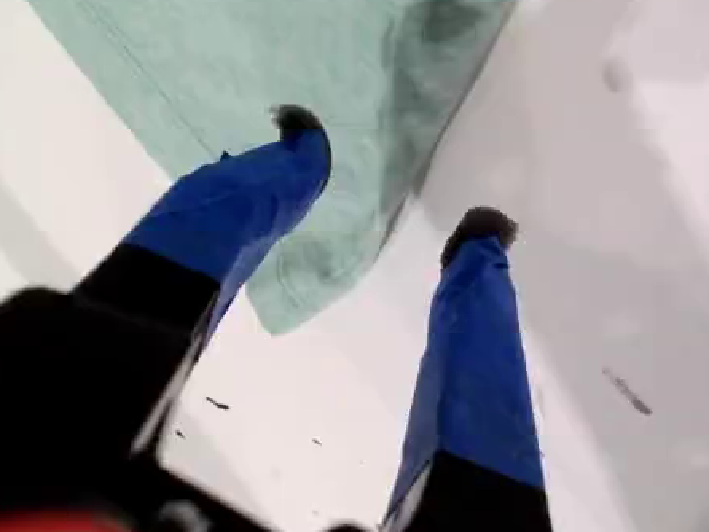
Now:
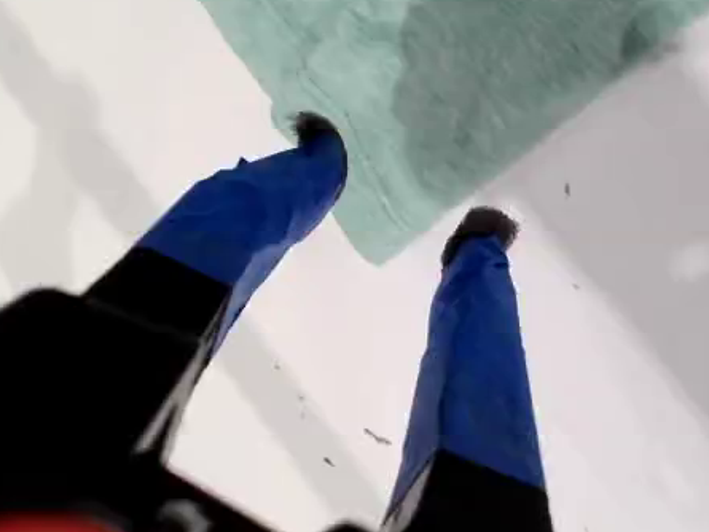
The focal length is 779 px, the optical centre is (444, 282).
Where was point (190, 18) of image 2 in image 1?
[32, 20]
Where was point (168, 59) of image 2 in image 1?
[16, 59]
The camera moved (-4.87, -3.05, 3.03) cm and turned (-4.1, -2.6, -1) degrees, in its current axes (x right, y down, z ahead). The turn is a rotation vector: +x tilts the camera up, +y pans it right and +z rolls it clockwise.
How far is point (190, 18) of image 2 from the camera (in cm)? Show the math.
Match in image 1: (32, 20)
Lens distortion: small
With the camera's turn undone = (32, 20) rotated by (4.1, 2.6, 1) degrees = (71, -44)
Parallax in x = 71 - 190 = -119 px
Pixels from centre = 71 - 444 = -373 px
Depth = (focal length * move right - pixels from centre * move ahead) / parallax = (779 * (-4.87) - (-373) * 3.03) / (-119) = (-3793.73 - (-1130.19)) / (-119) = -2663.54 / (-119) = 22.4 cm
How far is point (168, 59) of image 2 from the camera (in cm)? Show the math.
Match in image 1: (16, 59)
Lens distortion: small
With the camera's turn undone = (16, 59) rotated by (4.1, 2.6, 1) degrees = (56, -4)
Parallax in x = 56 - 168 = -112 px
Pixels from centre = 56 - 444 = -388 px
Depth = (focal length * move right - pixels from centre * move ahead) / parallax = (779 * (-4.87) - (-388) * 3.03) / (-112) = (-3793.73 - (-1175.64)) / (-112) = -2618.09 / (-112) = 23.4 cm
